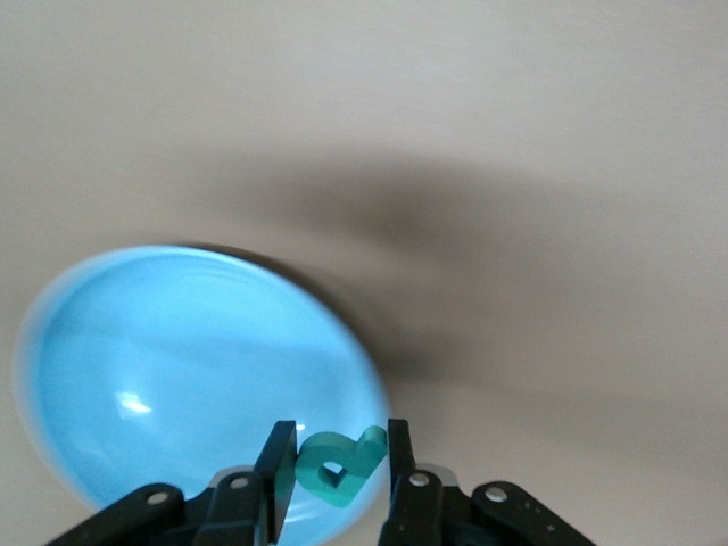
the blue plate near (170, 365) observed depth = 25 cm
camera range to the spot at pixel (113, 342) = 25 cm
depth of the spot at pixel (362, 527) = 28 cm
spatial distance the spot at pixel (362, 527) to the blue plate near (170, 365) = 16 cm
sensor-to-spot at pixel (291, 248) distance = 22 cm
